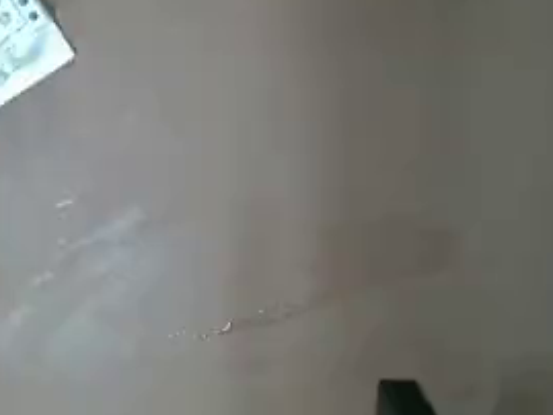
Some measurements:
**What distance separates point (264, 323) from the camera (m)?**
0.638

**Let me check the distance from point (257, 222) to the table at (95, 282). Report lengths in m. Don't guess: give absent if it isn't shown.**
0.134

